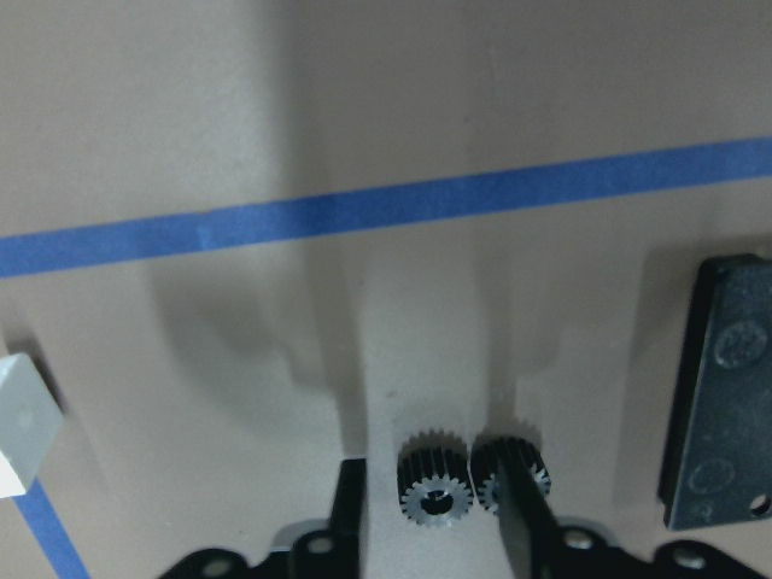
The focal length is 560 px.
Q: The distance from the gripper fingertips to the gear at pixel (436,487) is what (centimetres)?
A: About 0.4 cm.
